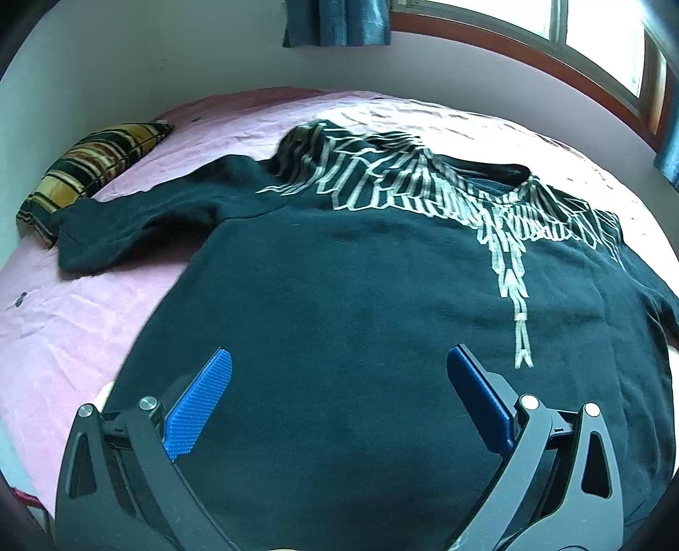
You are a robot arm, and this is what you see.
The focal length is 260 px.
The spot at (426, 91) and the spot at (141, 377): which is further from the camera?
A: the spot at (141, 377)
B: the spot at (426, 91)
B: the spot at (426, 91)
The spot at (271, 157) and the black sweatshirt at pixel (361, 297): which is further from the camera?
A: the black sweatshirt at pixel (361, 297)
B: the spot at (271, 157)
B: the spot at (271, 157)
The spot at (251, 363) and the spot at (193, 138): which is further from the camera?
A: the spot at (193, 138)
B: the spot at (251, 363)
A: the spot at (193, 138)
